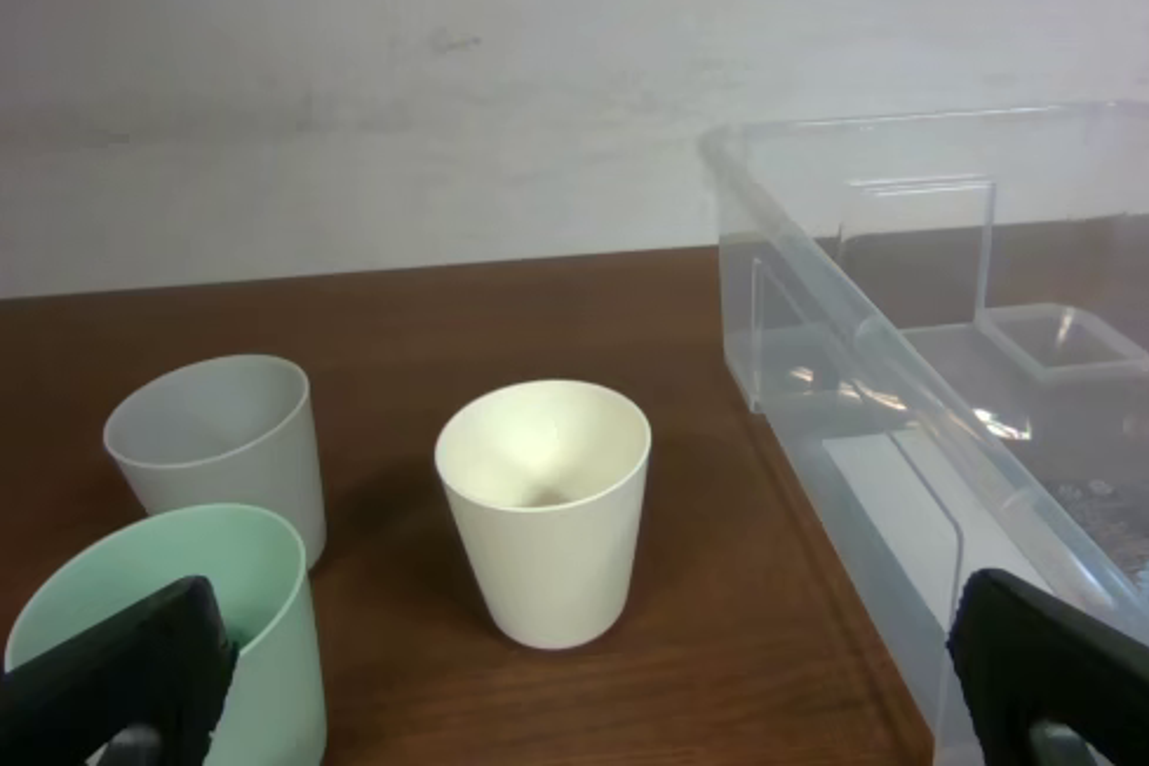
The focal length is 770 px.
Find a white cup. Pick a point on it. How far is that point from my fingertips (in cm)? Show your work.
Where the fingertips would meet: at (591, 614), depth ≈ 9.5 cm
White cup: at (541, 447), depth ≈ 31.5 cm
Ahead = object depth − fingertip depth = 31.5 − 9.5 = 22.0 cm
Right of the fingertips ≈ -2.3 cm
Down from the fingertips ≈ 0.9 cm
Distance = √(ahead² + right² + down²) = √(22.0² + (-2.3)² + 0.9²) = 22.1 cm
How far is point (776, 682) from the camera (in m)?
0.281
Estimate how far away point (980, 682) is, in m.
0.090
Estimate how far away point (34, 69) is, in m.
0.528
